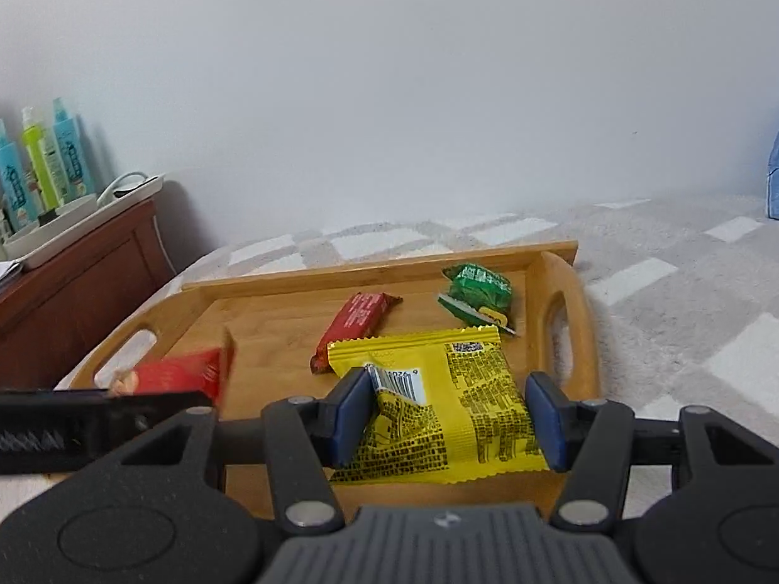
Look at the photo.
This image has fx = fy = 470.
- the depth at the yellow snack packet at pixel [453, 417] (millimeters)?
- Depth: 126 millimeters.
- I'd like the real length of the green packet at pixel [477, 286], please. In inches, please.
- 2.0 inches end to end.
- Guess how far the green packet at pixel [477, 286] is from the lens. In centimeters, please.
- Roughly 29.7 centimeters from the viewpoint.
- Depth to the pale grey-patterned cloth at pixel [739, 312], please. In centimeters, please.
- Depth: 28.0 centimeters.
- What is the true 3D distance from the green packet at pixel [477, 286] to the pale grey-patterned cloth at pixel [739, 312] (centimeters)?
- It's about 18.5 centimeters.
